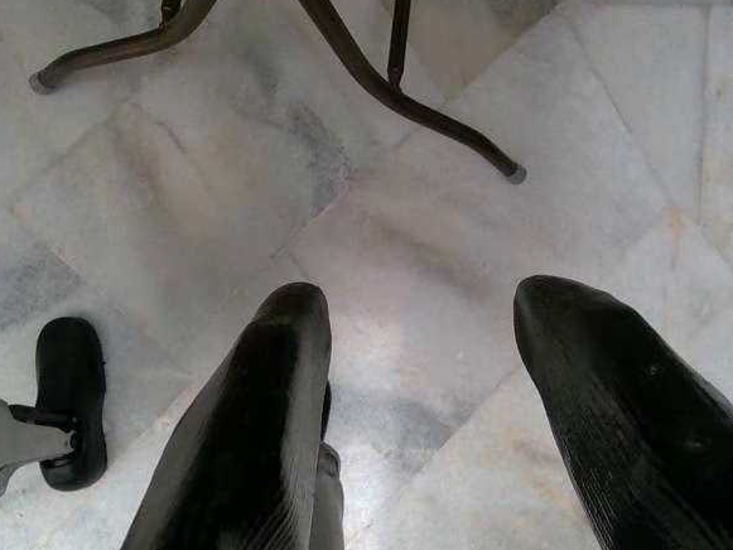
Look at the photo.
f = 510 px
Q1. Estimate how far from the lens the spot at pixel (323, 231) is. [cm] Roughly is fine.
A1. 67 cm

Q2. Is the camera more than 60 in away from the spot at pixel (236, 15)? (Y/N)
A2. N

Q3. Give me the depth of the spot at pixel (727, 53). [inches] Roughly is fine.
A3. 31 in

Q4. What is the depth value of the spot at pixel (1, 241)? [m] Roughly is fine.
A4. 0.63 m

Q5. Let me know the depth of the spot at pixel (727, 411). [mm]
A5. 60 mm

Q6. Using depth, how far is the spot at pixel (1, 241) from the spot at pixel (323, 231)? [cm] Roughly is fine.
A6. 39 cm

